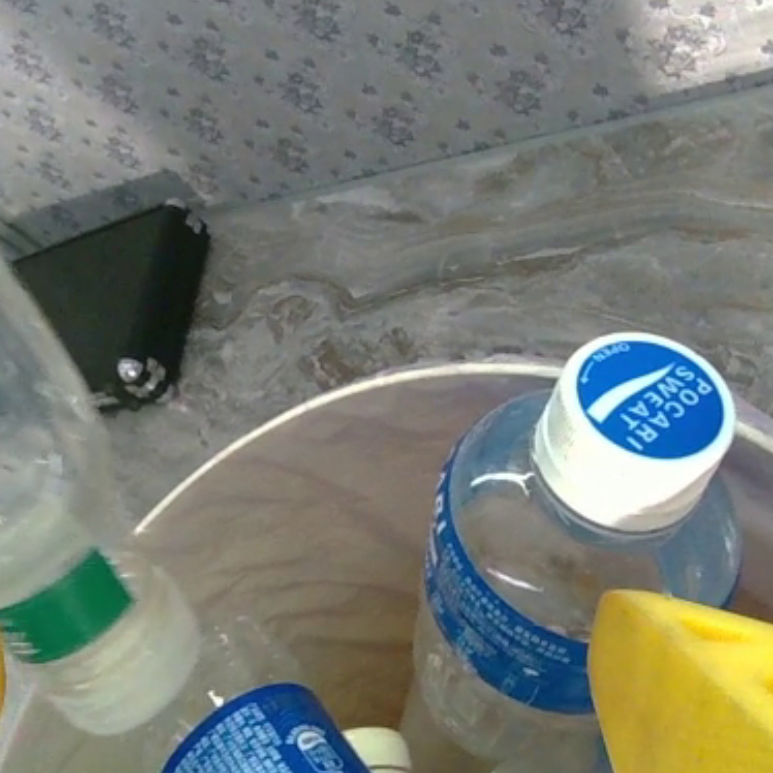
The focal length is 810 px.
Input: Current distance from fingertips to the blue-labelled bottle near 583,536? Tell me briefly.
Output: About 0.087 metres from the blue-labelled bottle near 583,536.
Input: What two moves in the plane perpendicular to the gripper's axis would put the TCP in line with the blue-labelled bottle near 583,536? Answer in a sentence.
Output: Shift 0.058 metres right and 0.033 metres down.
